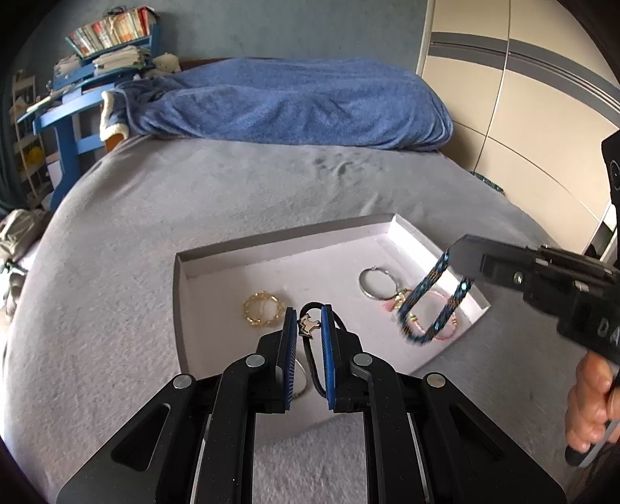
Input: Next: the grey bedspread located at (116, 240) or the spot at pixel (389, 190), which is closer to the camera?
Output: grey bedspread located at (116, 240)
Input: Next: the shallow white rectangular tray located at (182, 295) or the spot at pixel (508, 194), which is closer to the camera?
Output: shallow white rectangular tray located at (182, 295)
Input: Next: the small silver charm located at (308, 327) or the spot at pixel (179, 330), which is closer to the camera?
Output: small silver charm located at (308, 327)
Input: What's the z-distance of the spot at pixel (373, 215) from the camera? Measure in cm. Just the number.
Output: 31.3
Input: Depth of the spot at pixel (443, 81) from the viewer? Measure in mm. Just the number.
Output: 1219
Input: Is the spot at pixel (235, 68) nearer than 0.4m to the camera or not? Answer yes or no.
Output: no
